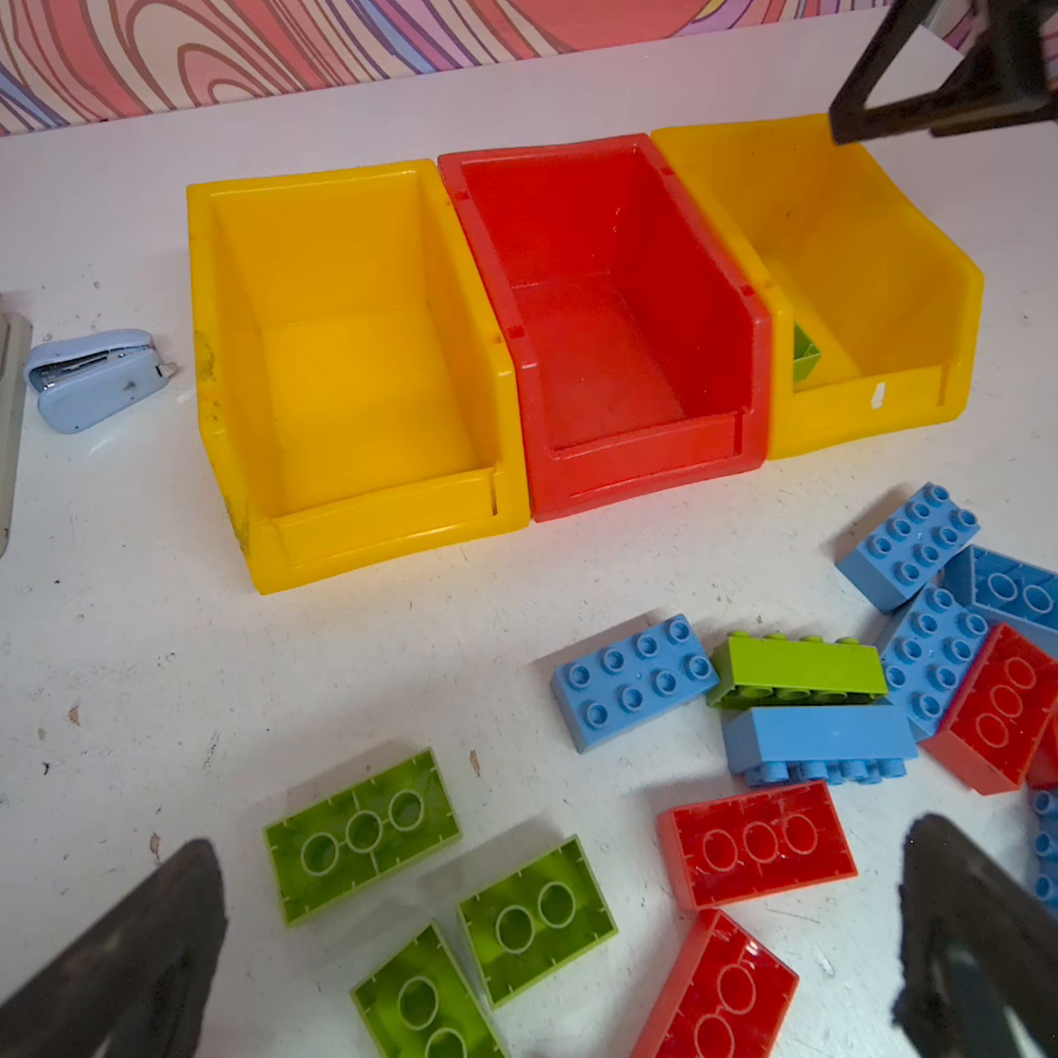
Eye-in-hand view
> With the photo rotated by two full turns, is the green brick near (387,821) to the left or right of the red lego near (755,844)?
left
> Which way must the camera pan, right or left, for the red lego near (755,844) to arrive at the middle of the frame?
right
